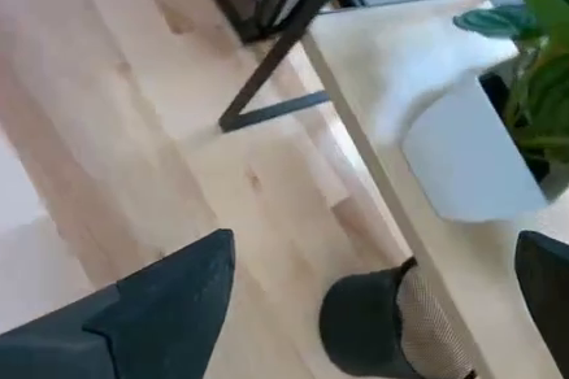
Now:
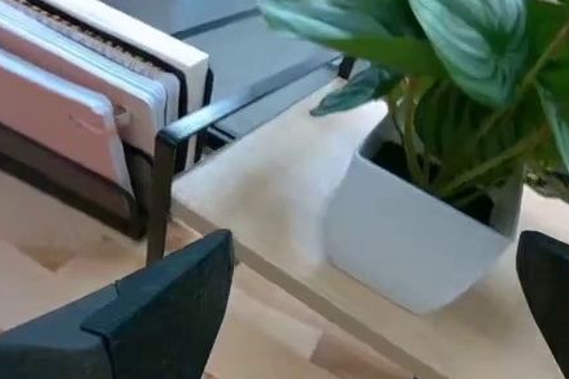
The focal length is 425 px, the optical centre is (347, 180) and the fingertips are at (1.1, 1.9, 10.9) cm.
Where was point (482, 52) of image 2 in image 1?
out of view
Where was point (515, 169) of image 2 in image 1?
out of view
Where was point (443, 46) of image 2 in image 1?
out of view
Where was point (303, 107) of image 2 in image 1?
[438, 6]
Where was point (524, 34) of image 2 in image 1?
out of view
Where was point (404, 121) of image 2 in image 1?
[524, 70]
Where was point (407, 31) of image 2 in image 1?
out of view
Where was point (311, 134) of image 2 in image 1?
[435, 36]
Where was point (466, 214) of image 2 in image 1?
[529, 168]
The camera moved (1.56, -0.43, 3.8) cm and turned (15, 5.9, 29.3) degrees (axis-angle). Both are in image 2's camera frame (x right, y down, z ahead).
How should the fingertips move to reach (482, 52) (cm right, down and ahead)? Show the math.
Match in image 1: out of view, so can't triangulate
Estimated depth ≈ 13.9 cm
Right of the camera = (x - centre x) × depth / focal length = (482 - 347) × 13.9 / 425 = 4.4 cm
Down from the camera = (y - centre y) × depth / focal length = (52 - 180) × 13.9 / 425 = -4.2 cm
From the fingertips = (right, down, depth) - fingertips = (4.4, -4.2, 13.9) - (1.1, 1.9, 10.9) = (3.3, -6.1, 3.0) cm
Would the fingertips close on that exact spot? no
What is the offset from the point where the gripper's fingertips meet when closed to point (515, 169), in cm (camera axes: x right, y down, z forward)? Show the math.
Match in image 1: out of view, so can't triangulate
Estimated depth ≈ 18.3 cm
Right of the camera = (x - centre x) × depth / focal length = (515 - 347) × 18.3 / 425 = 7.2 cm
Down from the camera = (y - centre y) × depth / focal length = (169 - 180) × 18.3 / 425 = -0.5 cm
From the fingertips = (right, down, depth) - fingertips = (7.2, -0.5, 18.3) - (1.1, 1.9, 10.9) = (6.1, -2.4, 7.4) cm
Would the fingertips close on that exact spot? no
